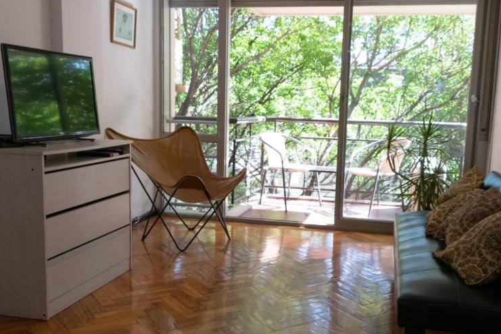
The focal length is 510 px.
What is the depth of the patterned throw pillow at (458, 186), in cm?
345.3
